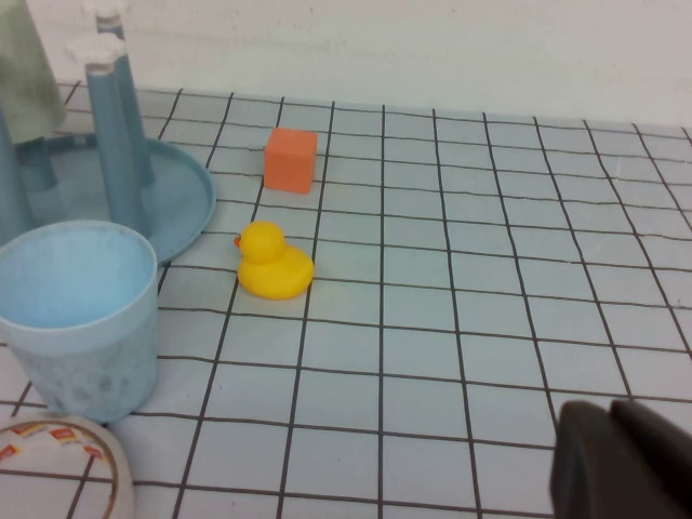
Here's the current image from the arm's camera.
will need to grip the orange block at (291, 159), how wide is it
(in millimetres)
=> Roughly 35 millimetres.
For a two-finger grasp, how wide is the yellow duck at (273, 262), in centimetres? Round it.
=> Roughly 5 centimetres.
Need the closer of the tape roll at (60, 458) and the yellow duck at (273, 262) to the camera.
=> The tape roll.
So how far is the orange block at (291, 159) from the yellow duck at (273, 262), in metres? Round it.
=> Roughly 0.10 metres.
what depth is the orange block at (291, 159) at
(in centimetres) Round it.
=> Roughly 45 centimetres.
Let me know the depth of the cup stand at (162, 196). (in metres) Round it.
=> Roughly 0.45 metres.
